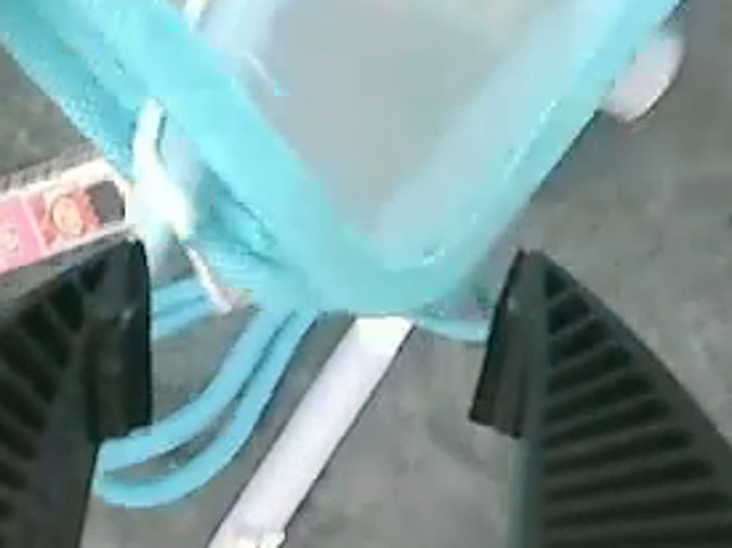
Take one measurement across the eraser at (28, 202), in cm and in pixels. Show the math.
True size ≈ 2.0 cm
Endpoints: (17, 171), (48, 259)
Size in pixels = √((48 - 17)² + (259 - 171)²) = 93 px
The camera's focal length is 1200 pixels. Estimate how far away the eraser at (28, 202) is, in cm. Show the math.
Depth = focal length · true size / size in pixels = 1200 · 2.0 / 93 = 25.8 cm
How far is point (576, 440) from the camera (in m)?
0.10
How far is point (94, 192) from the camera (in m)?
0.25
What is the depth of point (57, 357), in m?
0.11
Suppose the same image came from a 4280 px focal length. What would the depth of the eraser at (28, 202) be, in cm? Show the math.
Depth = focal length · true size / size in pixels = 4280 · 2.0 / 93 = 92.0 cm
